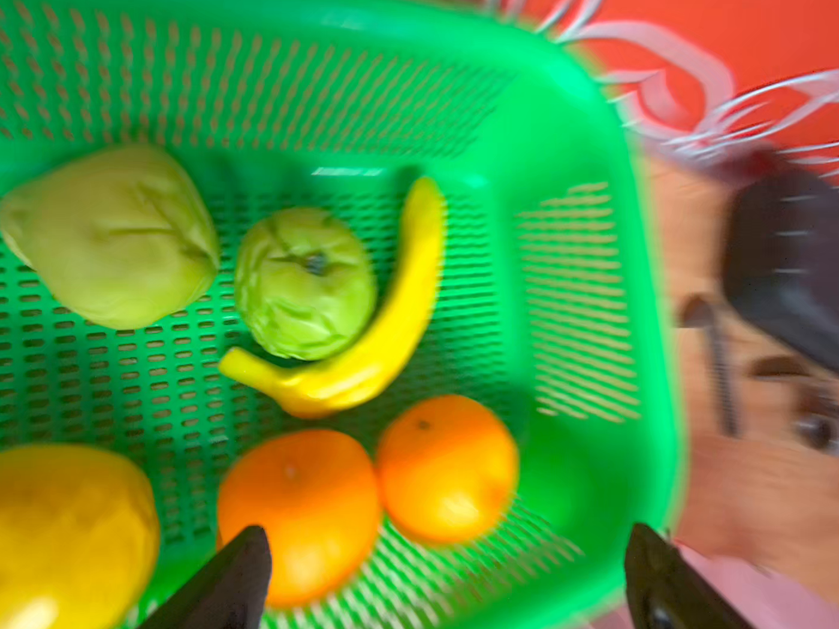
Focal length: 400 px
> Tell me the x, y, z offset in inches from the gripper's fingertips to the lemon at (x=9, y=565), along camera axes x right, y down, z forward.
(-5.3, 0.9, 1.3)
